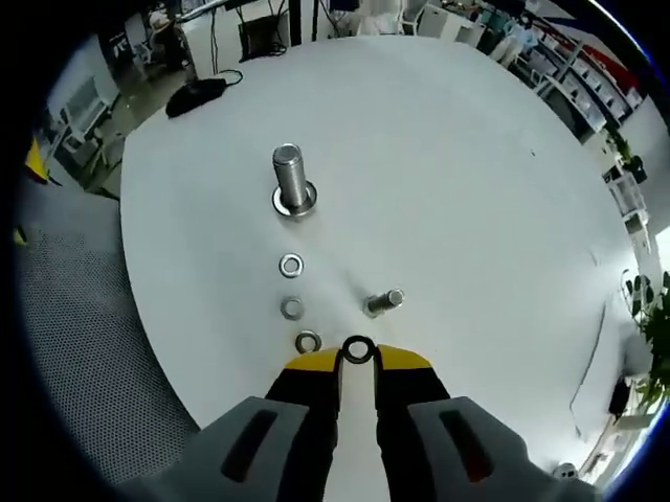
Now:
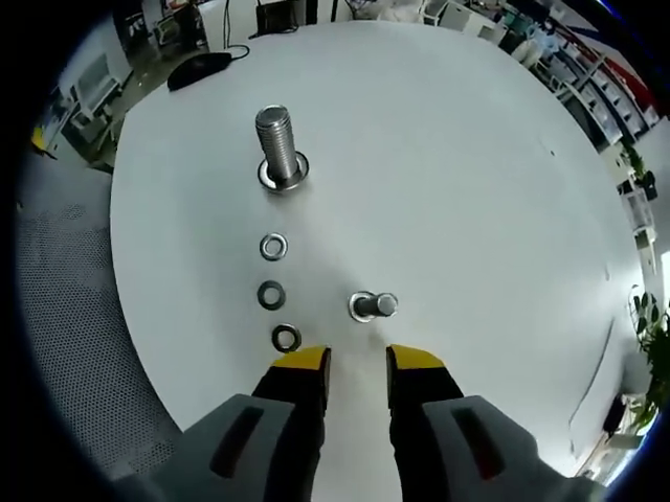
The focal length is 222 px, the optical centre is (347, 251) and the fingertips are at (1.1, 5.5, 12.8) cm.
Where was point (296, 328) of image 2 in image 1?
[316, 333]
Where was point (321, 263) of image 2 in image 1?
[334, 275]
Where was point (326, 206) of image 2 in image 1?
[334, 226]
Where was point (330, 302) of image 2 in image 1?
[344, 306]
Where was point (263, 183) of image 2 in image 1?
[277, 209]
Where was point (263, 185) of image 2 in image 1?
[277, 211]
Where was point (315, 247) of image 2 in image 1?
[328, 262]
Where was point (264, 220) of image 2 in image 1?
[280, 242]
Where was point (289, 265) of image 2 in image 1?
[306, 279]
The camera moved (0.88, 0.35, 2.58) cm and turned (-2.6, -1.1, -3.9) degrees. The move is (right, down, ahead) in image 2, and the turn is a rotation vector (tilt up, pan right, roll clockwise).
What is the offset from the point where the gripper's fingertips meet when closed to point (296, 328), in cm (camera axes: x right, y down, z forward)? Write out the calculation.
In image 1: (316, 333)
Lens distortion: small
With the camera's turn undone = (316, 333) rotated by (2.6, 1.1, 3.9) degrees = (316, 319)
Parallax in x = 316 - 296 = 20 px
Pixels from centre = 316 - 347 = -31 px
Depth = (focal length * move right - pixels from centre * move ahead) / parallax = (222 * 0.88 - (-31) * 2.58) / 20 = (195.36 - (-79.98)) / 20 = 275.34 / 20 = 13.8 cm
Right of the camera ~ -3.4 cm
Down from the camera ~ 5.1 cm
From the fingertips = (right, down, depth) - fingertips = (-3.4, 5.1, 13.8) - (1.1, 5.5, 12.8) = (-4.5, -0.4, 1.0) cm
Would the fingertips close on that exact spot? maybe
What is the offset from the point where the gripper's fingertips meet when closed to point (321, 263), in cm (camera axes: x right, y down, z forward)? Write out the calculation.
In image 1: (334, 275)
Lens distortion: small
With the camera's turn undone = (334, 275) rotated by (2.6, 1.1, 3.9) degrees = (337, 264)
Parallax in x = 337 - 321 = 16 px
Pixels from centre = 337 - 347 = -10 px
Depth = (focal length * move right - pixels from centre * move ahead) / parallax = (222 * 0.88 - (-10) * 2.58) / 16 = (195.36 - (-25.8)) / 16 = 221.16 / 16 = 13.8 cm
Right of the camera = (x - centre x) * depth / focal length = (321 - 347) * 13.8 / 222 = -1.6 cm
Down from the camera = (y - centre y) * depth / focal length = (263 - 251) * 13.8 / 222 = 0.7 cm
From the fingertips = (right, down, depth) - fingertips = (-1.6, 0.7, 13.8) - (1.1, 5.5, 12.8) = (-2.7, -4.8, 1.0) cm
Would the fingertips close on that exact spot? no
